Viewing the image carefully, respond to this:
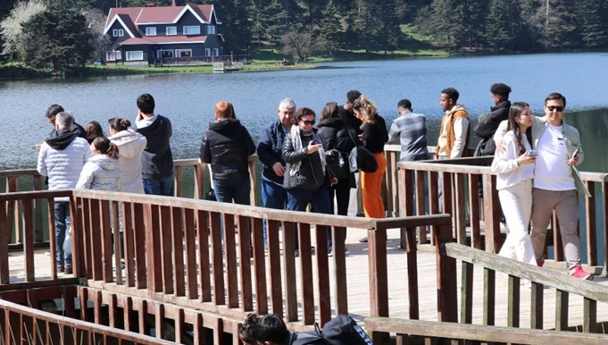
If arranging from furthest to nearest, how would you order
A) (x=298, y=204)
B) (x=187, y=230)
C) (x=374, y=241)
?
(x=298, y=204)
(x=187, y=230)
(x=374, y=241)

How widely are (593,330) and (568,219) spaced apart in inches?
126

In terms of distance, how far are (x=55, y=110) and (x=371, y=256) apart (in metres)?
5.80

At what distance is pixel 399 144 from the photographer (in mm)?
14581

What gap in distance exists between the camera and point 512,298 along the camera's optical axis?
7.84m

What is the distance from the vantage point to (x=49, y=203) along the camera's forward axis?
11.3 meters

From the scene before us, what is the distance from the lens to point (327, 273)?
8.57 meters

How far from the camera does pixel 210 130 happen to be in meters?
12.1

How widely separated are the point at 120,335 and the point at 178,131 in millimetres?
35843

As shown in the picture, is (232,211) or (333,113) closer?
(232,211)

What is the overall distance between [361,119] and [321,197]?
1580 mm

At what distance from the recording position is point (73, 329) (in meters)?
7.75

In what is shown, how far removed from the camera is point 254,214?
9.01m

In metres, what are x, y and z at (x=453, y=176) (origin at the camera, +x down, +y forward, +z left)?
(0.04, 12.22, -1.54)

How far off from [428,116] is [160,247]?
39.6 m

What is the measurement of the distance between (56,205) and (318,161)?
9.89ft

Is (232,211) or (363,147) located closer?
(232,211)

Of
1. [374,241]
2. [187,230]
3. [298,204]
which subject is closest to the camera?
[374,241]

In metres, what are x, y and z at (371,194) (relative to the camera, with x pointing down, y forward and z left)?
(0.23, 12.77, -0.73)

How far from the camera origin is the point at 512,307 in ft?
25.7

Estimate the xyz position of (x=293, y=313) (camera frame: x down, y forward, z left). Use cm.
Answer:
(106, 907, 8)

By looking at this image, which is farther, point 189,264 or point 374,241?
point 189,264

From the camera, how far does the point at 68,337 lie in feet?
27.5
